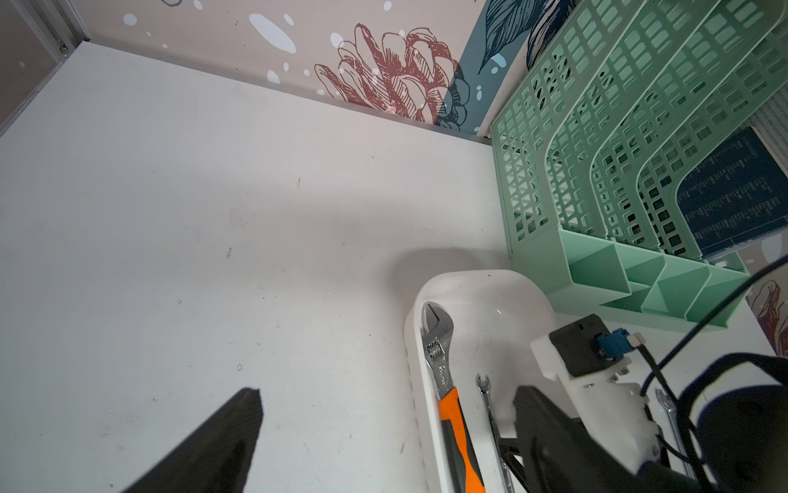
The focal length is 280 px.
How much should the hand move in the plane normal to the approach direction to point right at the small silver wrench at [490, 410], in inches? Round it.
You'd move 4 inches to the right and 8 inches down.
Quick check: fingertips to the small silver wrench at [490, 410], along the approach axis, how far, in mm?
127 millimeters more.
